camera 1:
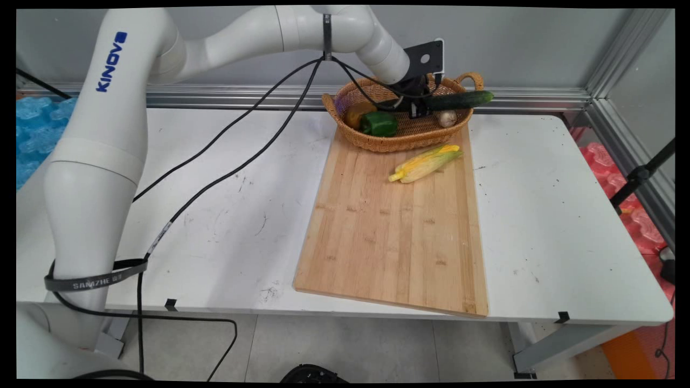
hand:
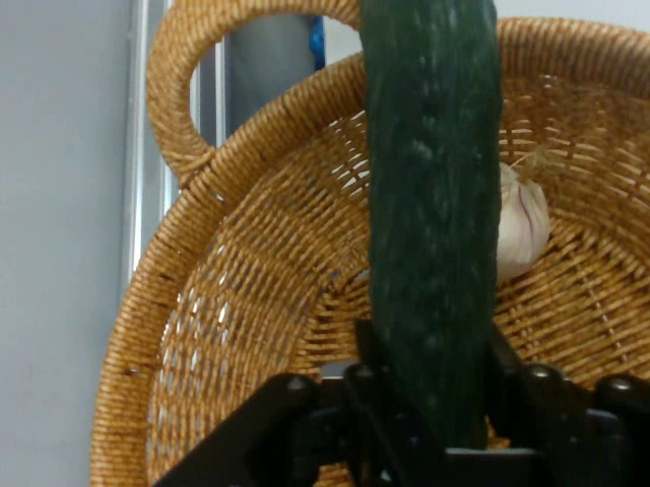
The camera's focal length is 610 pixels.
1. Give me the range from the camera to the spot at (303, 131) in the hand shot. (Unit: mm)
239
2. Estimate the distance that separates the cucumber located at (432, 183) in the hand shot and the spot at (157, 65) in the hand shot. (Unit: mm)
118
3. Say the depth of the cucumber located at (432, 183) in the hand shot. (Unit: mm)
136
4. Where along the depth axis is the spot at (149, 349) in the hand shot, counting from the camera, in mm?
251
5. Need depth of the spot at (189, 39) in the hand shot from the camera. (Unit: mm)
199
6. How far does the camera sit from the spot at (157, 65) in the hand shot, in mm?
209
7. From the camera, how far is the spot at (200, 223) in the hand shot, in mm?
248
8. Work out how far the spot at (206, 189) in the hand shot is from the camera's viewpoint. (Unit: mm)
241
